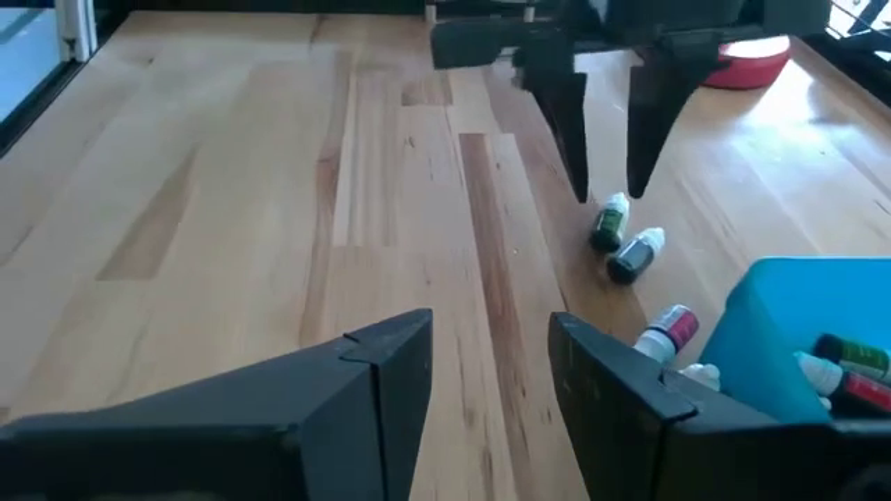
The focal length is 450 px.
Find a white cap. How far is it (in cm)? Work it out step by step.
Pixel: (660, 343)
Endpoints: (640, 337), (674, 355)
Apparent span = √((674 − 640)² + (355 − 337)²) = 38 px
Physical span ≈ 1.8 cm
Distance = focal length × physical span ÷ apparent span = 450 × 1.8 ÷ 38 = 21.3 cm
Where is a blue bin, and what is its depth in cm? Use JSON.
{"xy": [799, 298], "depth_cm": 20.7}
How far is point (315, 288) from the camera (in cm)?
25.0
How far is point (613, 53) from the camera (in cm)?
45.6
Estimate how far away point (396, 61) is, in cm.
42.0
